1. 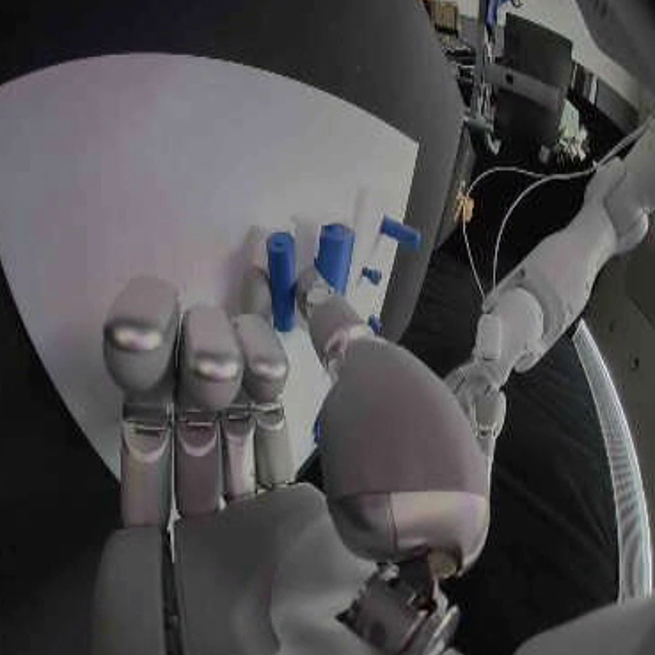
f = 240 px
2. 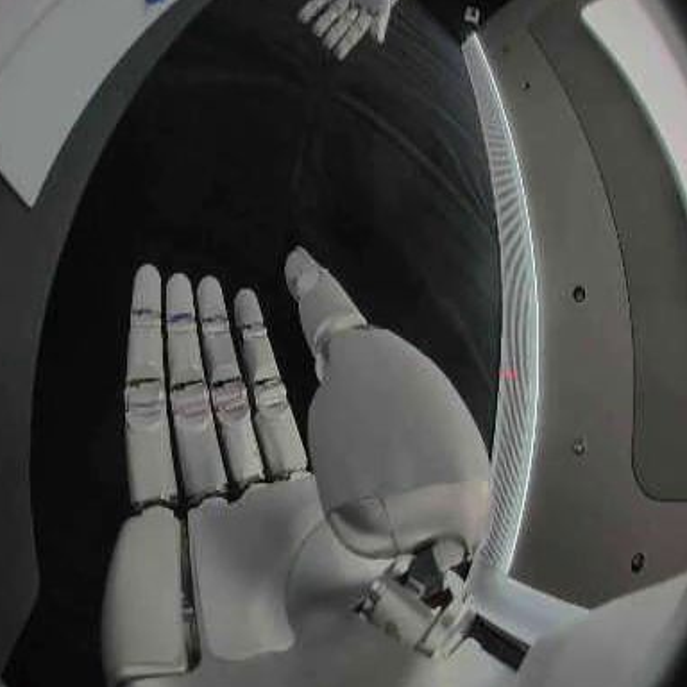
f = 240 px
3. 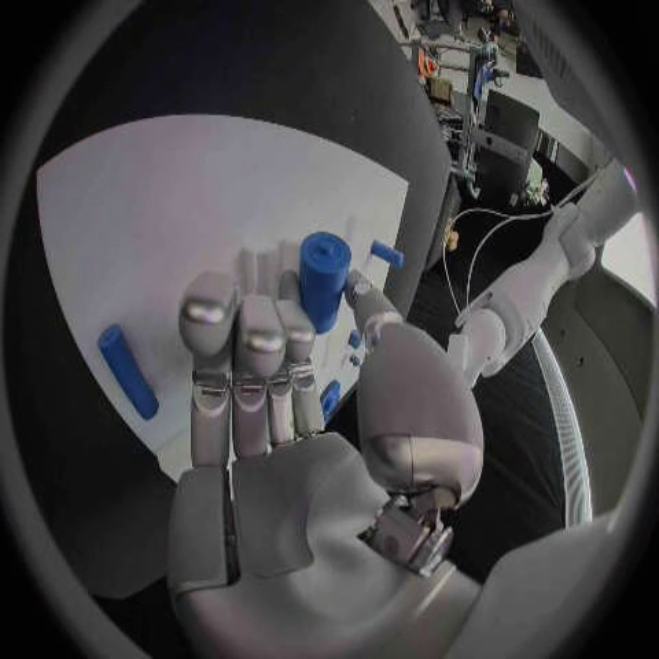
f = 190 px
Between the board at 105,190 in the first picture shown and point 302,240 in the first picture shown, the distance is 0.120 meters.
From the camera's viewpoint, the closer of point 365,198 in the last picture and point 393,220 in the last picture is point 365,198 in the last picture.
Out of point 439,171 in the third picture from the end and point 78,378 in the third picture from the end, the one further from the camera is point 439,171 in the third picture from the end.
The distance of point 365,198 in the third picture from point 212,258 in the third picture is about 0.163 meters.
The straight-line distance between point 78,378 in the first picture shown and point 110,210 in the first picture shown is 0.058 meters.
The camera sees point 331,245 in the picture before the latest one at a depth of 0.732 meters.
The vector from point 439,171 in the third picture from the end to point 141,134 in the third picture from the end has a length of 0.523 meters.
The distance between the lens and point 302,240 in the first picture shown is 0.159 meters.
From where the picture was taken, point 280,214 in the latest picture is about 0.118 meters away.
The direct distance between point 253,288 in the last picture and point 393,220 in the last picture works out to 0.233 meters.
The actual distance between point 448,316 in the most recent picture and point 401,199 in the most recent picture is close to 2.032 meters.
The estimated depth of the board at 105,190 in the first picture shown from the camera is 0.055 meters.
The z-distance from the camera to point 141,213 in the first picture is 0.070 meters.
